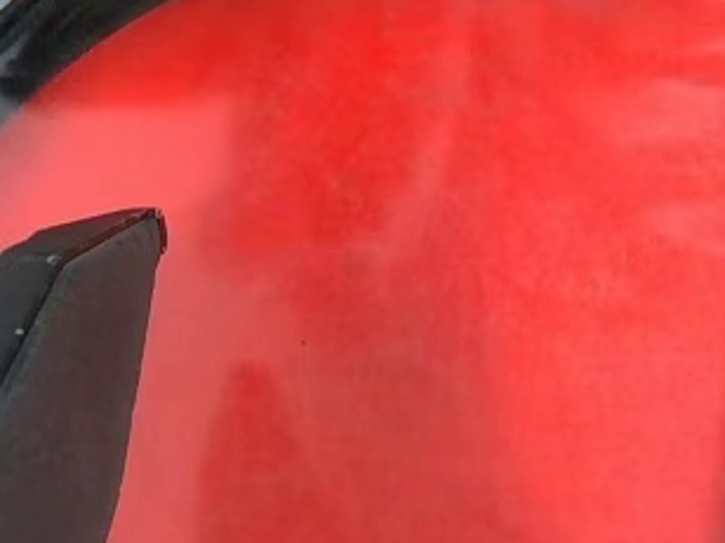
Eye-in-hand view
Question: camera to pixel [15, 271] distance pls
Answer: 78 mm.

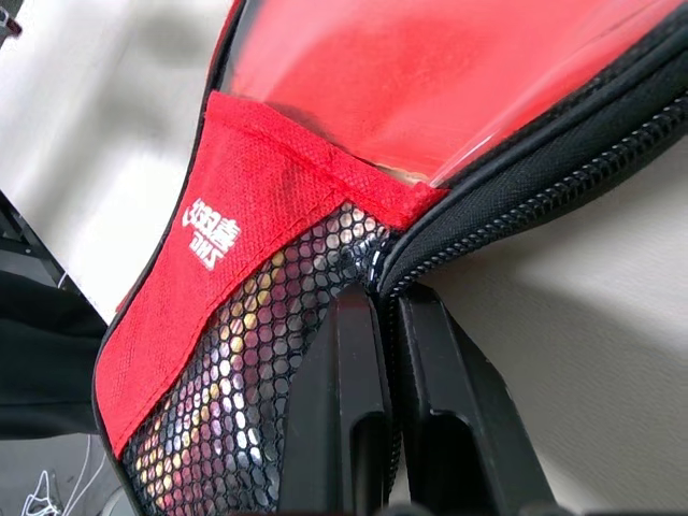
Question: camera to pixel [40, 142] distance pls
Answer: 333 mm.

